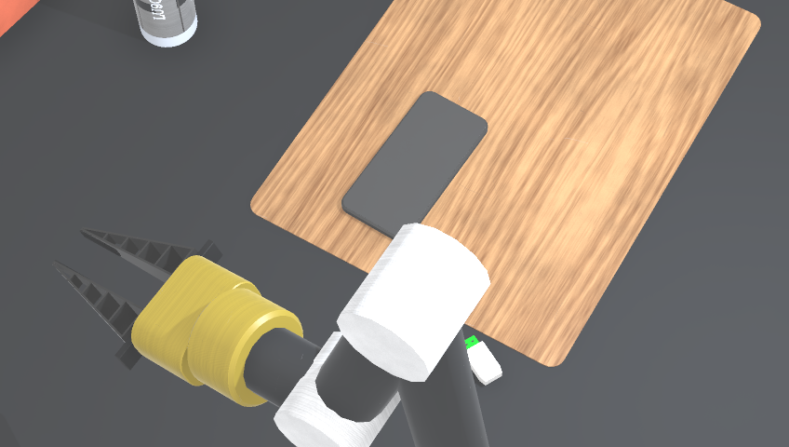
Please give distance of the plug seen at (482,361) from pixel (41,95). I need it in cm. Answer: 47 cm
Please give distance of pixel (116,319) from the phone seen at (414,165). I need it in cm. Answer: 36 cm
Please give distance of pixel (666,179) from pixel (622,259). I need it in cm. Answer: 9 cm
Please give distance of pixel (438,415) from pixel (384,222). I need it in cm. Answer: 41 cm
Please tell me the depth of the plug seen at (482,361) as seen from the camera. I need it in cm. Answer: 144 cm
